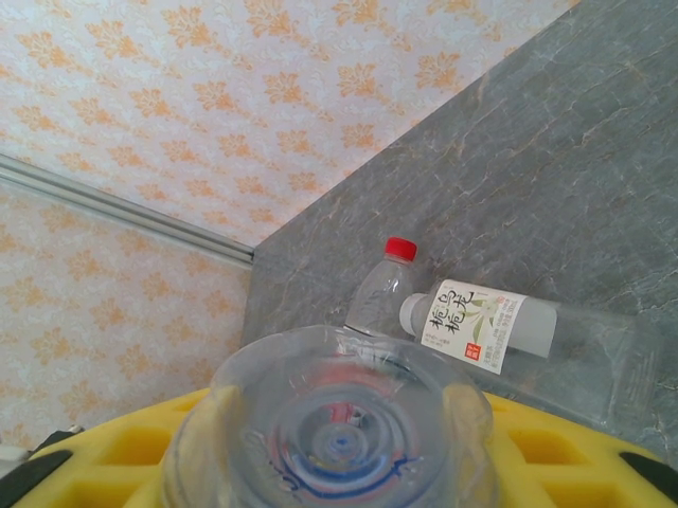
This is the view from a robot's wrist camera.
> Still short of the red cap after the jaws advance 200 millimetres straight ahead?
Yes.
> Identify whether the red cap is left or right of the gripper in the image.
Right.
